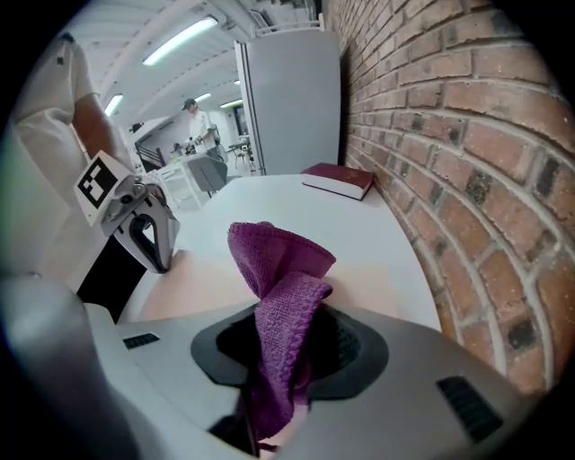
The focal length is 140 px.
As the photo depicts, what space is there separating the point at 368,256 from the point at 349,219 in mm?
114

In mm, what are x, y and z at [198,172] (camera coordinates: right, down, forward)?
(-1021, -661, 1257)

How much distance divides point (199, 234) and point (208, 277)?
232 mm

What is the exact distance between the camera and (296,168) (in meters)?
0.887

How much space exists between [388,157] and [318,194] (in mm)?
256

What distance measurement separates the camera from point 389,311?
0.491ft

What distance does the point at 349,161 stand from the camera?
0.785 metres

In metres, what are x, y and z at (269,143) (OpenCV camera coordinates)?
(-0.140, -0.585, 0.786)

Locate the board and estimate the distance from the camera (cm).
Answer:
[202,287], 15.0 cm

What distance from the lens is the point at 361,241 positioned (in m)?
0.267

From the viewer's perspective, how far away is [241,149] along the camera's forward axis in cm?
324.8

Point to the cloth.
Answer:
[279, 278]

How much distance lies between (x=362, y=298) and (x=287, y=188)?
41.4 cm

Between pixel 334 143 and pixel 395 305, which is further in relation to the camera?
pixel 334 143

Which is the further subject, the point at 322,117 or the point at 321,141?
the point at 321,141

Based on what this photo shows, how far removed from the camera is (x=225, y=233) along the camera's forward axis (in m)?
0.324

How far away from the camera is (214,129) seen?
1.882m

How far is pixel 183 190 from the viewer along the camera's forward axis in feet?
8.796

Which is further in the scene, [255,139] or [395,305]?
[255,139]
